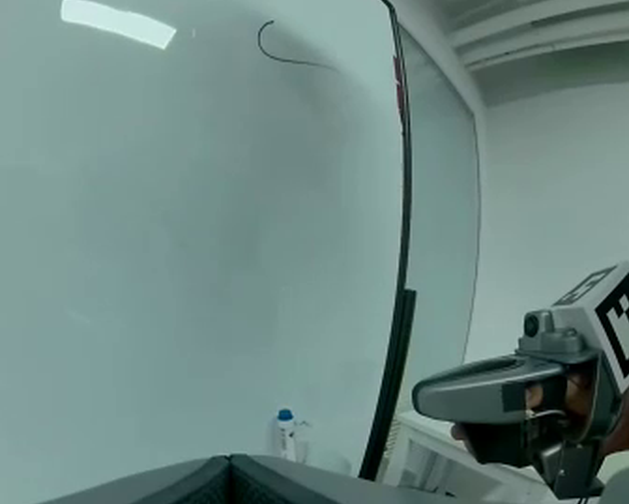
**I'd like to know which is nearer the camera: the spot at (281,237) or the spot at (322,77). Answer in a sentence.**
Of the spot at (281,237) and the spot at (322,77), the shallower in depth is the spot at (281,237).

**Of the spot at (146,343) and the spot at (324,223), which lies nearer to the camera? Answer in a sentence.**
Looking at the spot at (146,343) and the spot at (324,223), the camera sits closer to the spot at (146,343).

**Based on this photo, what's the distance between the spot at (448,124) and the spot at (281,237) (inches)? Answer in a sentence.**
The Euclidean distance from the spot at (448,124) to the spot at (281,237) measures 57.4 inches.

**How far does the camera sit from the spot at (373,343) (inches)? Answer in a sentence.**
Measured from the camera, the spot at (373,343) is 15.1 inches away.

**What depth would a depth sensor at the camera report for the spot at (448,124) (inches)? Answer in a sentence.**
Along the camera's viewing axis, the spot at (448,124) is 55.2 inches out.

